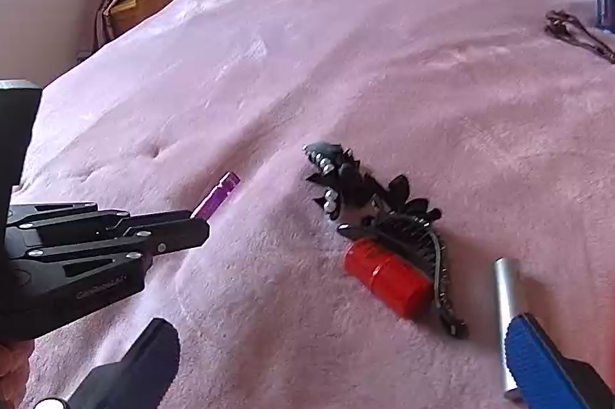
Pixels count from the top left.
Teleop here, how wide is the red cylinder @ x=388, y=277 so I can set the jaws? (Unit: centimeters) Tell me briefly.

Approximately 2.6 cm.

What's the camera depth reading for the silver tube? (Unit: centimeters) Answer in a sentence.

Its depth is about 21.2 cm.

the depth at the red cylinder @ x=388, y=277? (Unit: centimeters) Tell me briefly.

Looks like 23.0 cm.

